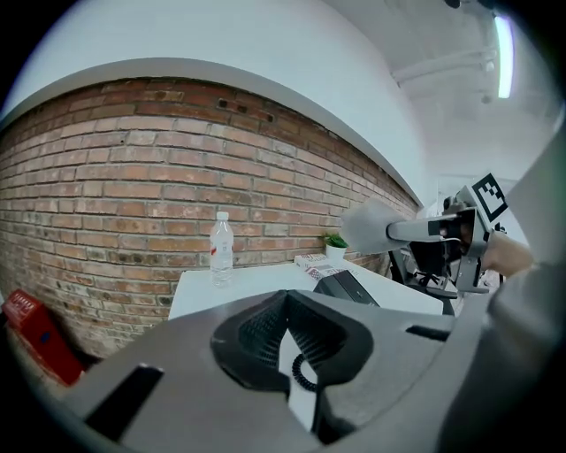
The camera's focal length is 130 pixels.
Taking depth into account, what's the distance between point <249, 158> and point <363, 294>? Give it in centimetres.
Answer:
57.2 cm
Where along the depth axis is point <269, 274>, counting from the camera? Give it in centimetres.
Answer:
50.0 cm
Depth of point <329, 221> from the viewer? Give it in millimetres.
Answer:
717 mm
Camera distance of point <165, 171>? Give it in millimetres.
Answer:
334 mm
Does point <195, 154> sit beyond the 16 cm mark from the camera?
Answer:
yes
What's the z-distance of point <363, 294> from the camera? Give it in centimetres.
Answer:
29.9 cm
